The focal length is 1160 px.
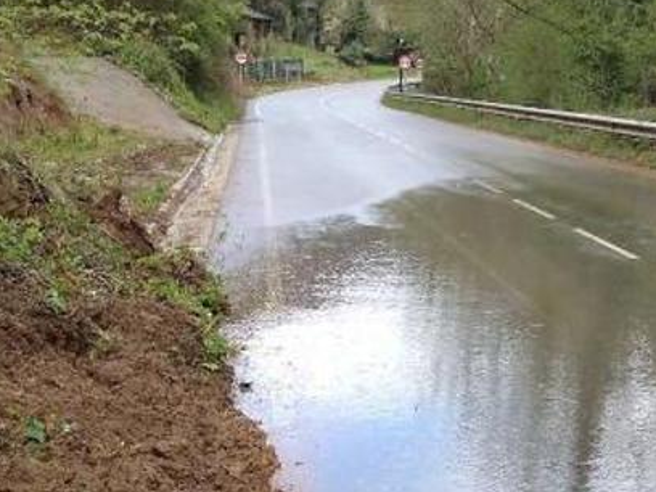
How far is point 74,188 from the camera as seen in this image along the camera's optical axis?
13469 mm

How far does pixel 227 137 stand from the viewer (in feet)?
120

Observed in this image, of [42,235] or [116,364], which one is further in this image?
[42,235]

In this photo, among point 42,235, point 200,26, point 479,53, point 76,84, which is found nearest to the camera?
point 42,235

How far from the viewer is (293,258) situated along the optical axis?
1297 centimetres

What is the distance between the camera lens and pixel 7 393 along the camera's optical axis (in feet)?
20.5

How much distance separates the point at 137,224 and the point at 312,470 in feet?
19.4

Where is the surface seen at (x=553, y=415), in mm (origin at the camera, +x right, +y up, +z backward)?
(1394, -1047, -7116)

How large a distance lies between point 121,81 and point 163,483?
32752 mm

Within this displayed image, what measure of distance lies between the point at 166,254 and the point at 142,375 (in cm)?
400

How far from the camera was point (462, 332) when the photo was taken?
9.29m

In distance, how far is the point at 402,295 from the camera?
10.8m

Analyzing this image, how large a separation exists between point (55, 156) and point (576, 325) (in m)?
13.8

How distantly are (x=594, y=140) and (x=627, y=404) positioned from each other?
22.7 meters

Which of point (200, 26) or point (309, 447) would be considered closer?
point (309, 447)

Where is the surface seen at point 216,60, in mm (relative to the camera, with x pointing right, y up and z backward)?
(-5395, 8952, -56729)

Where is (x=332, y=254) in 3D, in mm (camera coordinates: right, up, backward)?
(46, -103, -13103)

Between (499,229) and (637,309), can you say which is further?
(499,229)

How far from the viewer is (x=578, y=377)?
7.96 metres

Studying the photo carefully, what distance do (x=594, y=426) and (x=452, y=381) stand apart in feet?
4.10

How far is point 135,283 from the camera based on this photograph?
378 inches

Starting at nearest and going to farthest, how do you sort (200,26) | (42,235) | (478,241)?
(42,235) → (478,241) → (200,26)

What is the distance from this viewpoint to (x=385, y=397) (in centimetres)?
754
